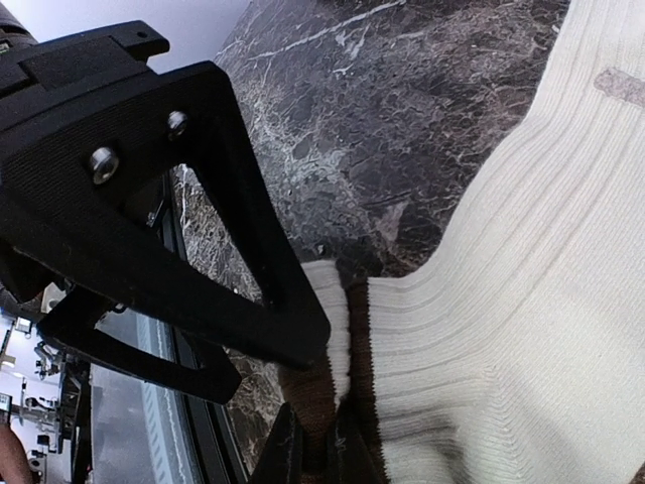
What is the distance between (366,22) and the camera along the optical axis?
176mm

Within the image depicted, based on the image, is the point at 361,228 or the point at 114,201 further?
the point at 361,228

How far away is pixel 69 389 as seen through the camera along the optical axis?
7.465ft

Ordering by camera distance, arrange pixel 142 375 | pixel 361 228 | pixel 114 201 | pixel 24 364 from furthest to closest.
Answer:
pixel 24 364
pixel 361 228
pixel 142 375
pixel 114 201

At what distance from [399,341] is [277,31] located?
0.325 m

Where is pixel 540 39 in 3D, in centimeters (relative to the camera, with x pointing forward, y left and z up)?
(8.6, -7.7, 6.9)

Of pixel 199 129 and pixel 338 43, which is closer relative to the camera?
pixel 199 129

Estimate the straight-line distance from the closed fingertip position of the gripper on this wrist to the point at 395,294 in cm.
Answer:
4.5

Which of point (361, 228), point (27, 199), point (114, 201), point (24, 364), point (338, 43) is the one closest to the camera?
point (27, 199)

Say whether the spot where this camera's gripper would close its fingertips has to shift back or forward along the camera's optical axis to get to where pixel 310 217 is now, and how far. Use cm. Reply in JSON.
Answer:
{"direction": "forward", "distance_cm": 6.3}

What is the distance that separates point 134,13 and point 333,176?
0.633 m

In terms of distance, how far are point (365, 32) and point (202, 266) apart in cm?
19.3

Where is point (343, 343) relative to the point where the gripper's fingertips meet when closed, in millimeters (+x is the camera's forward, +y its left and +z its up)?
(0, -8, 24)

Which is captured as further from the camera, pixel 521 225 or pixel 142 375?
pixel 142 375

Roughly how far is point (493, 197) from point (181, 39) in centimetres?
68.5

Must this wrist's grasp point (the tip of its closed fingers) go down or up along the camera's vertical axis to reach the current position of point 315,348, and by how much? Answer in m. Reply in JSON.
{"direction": "up", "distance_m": 0.024}

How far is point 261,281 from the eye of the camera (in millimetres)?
87

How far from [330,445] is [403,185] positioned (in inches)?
3.44

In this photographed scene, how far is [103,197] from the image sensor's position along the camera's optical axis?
0.062 m

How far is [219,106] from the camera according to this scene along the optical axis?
0.265 feet

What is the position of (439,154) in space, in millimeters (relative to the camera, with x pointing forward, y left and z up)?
(110, -43, 30)

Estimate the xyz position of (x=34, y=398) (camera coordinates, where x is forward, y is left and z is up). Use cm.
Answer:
(202.6, 232.9, -130.4)

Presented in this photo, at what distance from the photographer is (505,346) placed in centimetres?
7.3

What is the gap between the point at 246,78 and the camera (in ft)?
1.066

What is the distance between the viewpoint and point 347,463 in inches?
2.49

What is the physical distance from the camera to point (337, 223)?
141 mm

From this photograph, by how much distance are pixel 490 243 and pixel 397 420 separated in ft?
0.176
